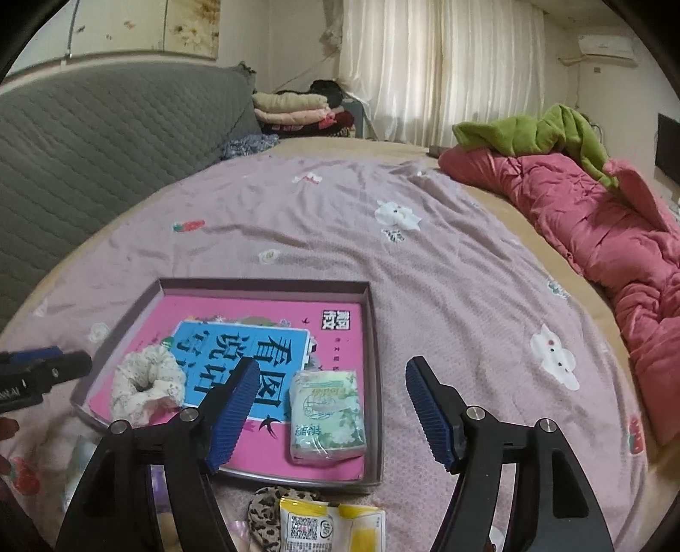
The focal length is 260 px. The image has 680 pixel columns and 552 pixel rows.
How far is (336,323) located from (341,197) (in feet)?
1.21

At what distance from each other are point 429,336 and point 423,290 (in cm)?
7.4

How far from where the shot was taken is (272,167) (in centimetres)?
79.8

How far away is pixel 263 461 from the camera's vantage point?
0.16 meters

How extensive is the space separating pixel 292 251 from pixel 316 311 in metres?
0.13

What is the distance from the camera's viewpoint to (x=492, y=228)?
19.09 inches

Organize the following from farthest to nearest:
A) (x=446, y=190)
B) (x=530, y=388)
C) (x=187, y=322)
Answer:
(x=446, y=190) > (x=187, y=322) > (x=530, y=388)

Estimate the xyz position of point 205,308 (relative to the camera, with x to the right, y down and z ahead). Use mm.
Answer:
(-175, 40, 310)

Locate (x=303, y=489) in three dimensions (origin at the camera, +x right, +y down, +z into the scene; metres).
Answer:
(-0.023, 0.136, 0.127)

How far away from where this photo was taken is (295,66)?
1.91 m

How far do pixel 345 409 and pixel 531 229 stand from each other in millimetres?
685

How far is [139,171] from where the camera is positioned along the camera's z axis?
0.65 m

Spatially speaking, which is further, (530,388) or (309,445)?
(530,388)

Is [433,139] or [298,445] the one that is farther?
[433,139]

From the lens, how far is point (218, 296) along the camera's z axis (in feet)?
1.07

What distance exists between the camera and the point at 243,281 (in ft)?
1.05

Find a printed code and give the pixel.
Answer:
[304, 527]

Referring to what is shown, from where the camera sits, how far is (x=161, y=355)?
210 mm
